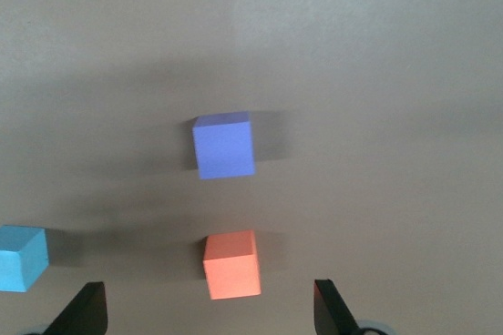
How wide does the orange block near <230, 258> measure?
1) 66 mm 2) 9 mm 3) 34 mm 4) 17 mm
Answer:
1
Let me check the distance from the orange block near <230, 258> to the blue block near <11, 258>.
1) 584 mm 2) 273 mm
Answer:
2
Estimate the camera's range to the orange block near <230, 258>.
1) 428 mm 2) 704 mm
Answer:
1
